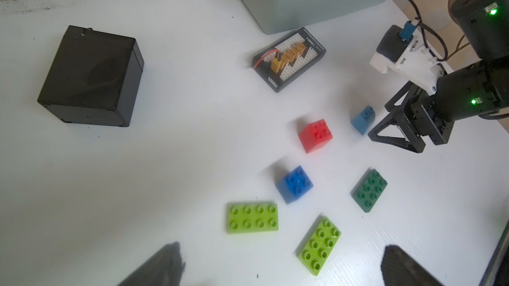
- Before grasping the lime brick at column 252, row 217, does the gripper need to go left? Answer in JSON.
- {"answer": true}
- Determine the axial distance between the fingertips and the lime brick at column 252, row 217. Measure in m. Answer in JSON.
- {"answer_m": 0.129}
